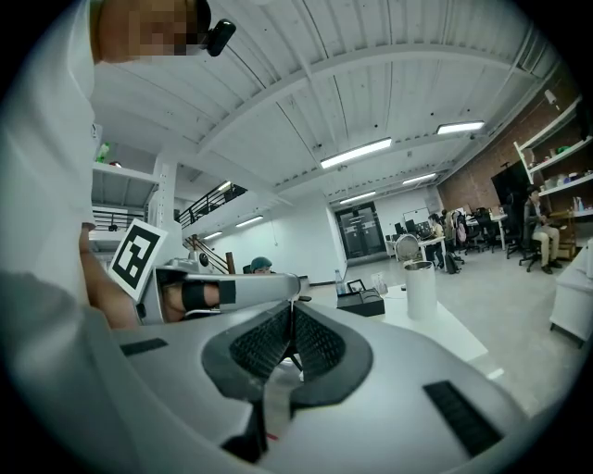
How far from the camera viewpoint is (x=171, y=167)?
117.4 cm

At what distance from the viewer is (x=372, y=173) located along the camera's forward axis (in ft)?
11.605

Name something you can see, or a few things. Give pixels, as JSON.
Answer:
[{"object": "kettle", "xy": [422, 289]}]

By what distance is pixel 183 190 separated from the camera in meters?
5.676

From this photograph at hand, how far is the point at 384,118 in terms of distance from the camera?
63.08 inches

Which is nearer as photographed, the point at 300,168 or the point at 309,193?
the point at 300,168

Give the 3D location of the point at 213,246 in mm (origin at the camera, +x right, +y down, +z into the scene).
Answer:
(-3756, 588, 5945)

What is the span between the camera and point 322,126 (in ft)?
5.761

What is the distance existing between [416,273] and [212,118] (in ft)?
7.515

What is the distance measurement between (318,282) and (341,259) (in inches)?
43.72

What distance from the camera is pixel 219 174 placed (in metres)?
1.988

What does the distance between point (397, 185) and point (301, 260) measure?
170.11 inches

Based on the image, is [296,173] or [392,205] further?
[392,205]

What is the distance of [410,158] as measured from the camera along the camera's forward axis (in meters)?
2.842

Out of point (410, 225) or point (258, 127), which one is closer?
point (258, 127)

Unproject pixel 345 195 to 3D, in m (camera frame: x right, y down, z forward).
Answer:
(1.738, -1.323, 4.586)

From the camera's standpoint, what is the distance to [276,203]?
4.537m

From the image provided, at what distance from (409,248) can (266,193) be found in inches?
121.41
